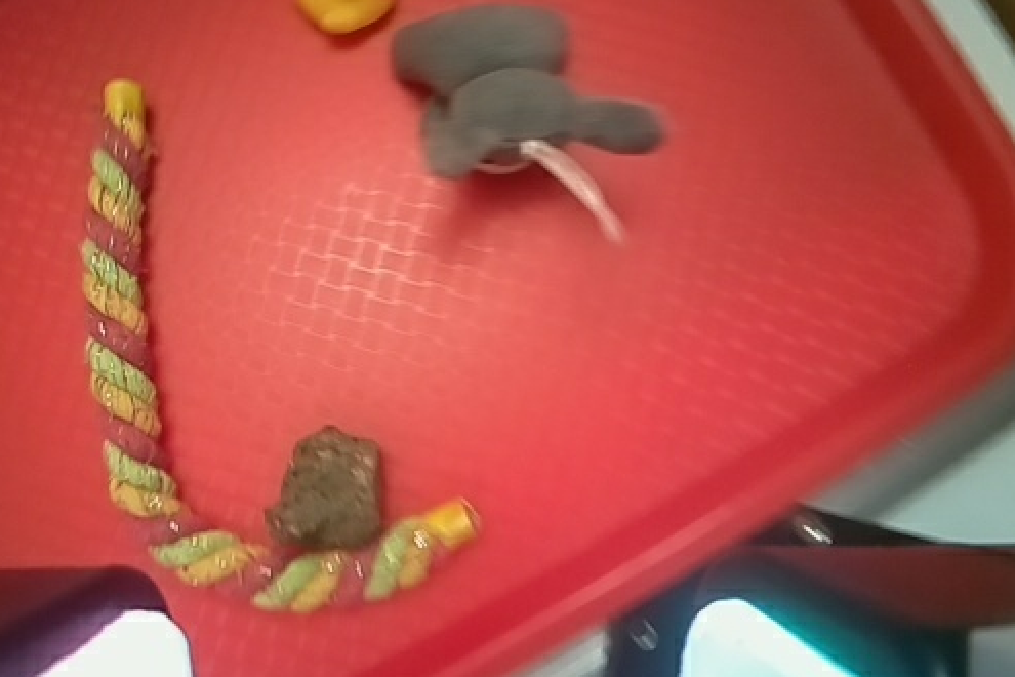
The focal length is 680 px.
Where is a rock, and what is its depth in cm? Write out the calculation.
Location: (329, 507)
Opposite edges: (322, 429), (322, 548)
Size in pixels = 548 - 429 = 119 px
Real size ~ 3.5 cm
Depth = focal length * real size / size in pixels = 680 * 3.5 / 119 = 20.0 cm
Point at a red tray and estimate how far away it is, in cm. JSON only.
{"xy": [829, 265], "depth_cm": 22.6}
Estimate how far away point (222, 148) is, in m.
0.230
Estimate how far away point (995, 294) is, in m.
0.219
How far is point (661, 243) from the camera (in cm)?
22.6
